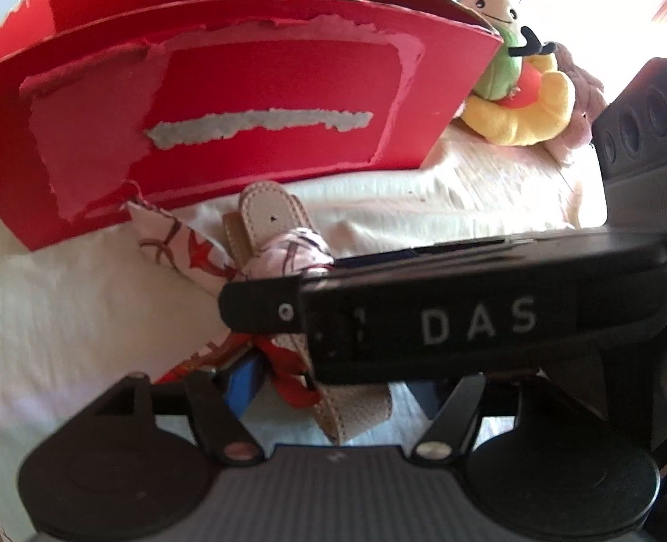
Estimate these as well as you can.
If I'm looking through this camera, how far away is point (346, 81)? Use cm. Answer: About 14.3 cm.
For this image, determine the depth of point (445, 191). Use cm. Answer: About 24.4 cm.
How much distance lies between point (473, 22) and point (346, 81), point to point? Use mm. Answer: About 98 mm.
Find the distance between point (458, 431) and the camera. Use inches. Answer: About 2.6 in.
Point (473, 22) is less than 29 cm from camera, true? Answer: Yes.
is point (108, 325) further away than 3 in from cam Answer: Yes.
